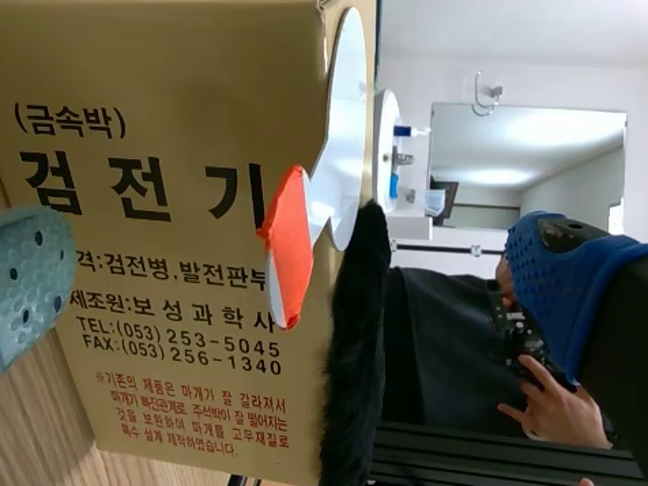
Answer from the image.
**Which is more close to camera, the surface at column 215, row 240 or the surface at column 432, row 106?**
the surface at column 215, row 240

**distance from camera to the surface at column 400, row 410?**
roughly 3.0 feet

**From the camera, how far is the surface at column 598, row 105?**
roughly 8.3 feet

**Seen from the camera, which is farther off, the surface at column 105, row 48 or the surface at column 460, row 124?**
the surface at column 460, row 124

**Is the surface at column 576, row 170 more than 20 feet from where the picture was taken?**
nope

